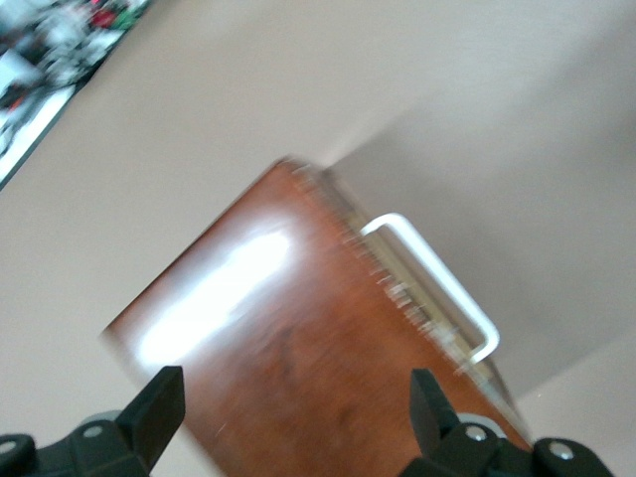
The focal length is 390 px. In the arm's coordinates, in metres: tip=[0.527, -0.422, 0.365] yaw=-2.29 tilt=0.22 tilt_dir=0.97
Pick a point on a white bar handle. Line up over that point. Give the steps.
White bar handle: pixel (396, 223)
Going straight down, the gripper lands at: (350, 295)
Gap right in the image ~ 0.035 m
Gap up in the image ~ 0.057 m
Image right, in the arm's axes = (cos(yaw), sin(yaw)) = (cos(-2.29), sin(-2.29)) = (-0.659, -0.752)
Image up, in the arm's axes = (-sin(yaw), cos(yaw)) = (0.752, -0.659)
Move = gap right * image right + gap up * image up = 0.035 * (-0.659, -0.752) + 0.057 * (0.752, -0.659) = (0.020, -0.064) m
New position = tip + move = (0.527, -0.422) + (0.020, -0.064) = (0.547, -0.486) m
Distance to move = sqrt(0.020**2 + (-0.064)**2) = 0.067 m
Lined up before moving (within 0.02 m)? 0.067 >= 0.02, so no
